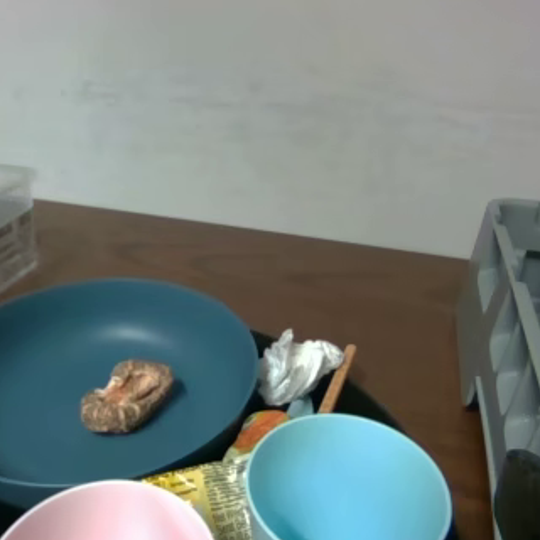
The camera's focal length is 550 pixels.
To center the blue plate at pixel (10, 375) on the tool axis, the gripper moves 14.5 centimetres to the left and 13.4 centimetres down.
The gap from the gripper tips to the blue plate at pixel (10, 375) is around 31.9 centimetres.
